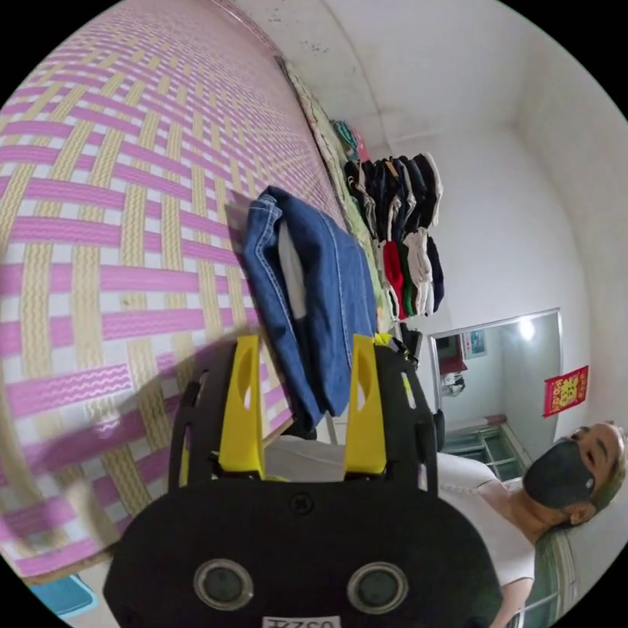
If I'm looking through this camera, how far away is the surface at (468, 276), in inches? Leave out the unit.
74.1
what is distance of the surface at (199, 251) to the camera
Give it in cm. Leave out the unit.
16.0
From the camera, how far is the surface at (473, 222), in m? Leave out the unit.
1.803
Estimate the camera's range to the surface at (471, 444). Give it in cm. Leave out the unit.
325.9
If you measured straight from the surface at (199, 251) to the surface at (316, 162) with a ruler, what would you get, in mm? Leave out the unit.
817
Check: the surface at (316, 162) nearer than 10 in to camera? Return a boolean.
false
